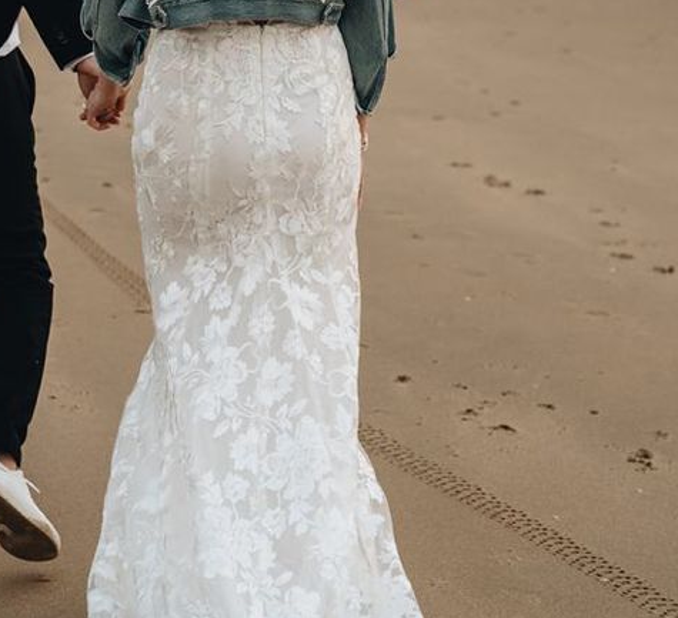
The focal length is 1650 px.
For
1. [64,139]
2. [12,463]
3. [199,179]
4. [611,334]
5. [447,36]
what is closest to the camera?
[199,179]

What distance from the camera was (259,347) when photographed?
301 cm

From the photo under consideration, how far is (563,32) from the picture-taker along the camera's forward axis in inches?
429

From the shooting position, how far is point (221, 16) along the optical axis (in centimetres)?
291

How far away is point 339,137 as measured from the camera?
304 centimetres

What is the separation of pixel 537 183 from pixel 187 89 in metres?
4.49

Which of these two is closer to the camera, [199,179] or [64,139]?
[199,179]

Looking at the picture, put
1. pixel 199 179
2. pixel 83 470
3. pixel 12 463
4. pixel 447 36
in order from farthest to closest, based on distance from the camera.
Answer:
pixel 447 36
pixel 83 470
pixel 12 463
pixel 199 179

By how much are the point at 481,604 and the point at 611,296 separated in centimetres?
237

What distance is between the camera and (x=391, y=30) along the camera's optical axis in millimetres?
3135

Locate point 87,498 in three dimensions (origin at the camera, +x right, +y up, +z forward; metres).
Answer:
(-0.66, -0.50, 4.30)

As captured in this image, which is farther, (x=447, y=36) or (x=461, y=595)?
(x=447, y=36)

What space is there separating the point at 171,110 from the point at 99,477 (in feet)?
5.43

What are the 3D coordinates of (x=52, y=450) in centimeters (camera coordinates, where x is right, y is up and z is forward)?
(-80, -39, 456)

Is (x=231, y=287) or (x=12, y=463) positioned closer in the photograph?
(x=231, y=287)

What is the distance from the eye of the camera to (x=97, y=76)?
3.49m

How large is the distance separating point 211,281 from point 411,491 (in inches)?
62.8

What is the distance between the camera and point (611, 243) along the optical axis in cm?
660

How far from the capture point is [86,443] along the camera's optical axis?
462 cm

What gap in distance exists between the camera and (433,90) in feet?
29.2

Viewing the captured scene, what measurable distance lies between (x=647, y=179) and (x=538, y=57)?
261 cm

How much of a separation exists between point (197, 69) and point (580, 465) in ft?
6.91

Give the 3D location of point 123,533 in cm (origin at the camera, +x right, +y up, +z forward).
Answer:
(-41, -43, 313)
